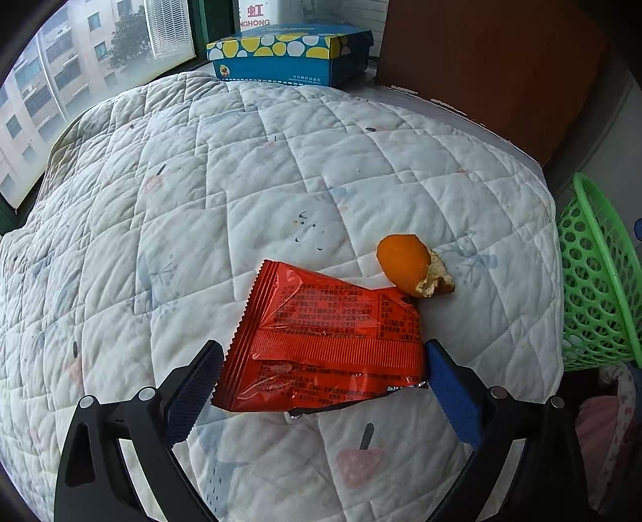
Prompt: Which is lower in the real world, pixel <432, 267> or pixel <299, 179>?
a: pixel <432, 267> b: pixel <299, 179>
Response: b

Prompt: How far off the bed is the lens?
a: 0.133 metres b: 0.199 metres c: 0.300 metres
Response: a

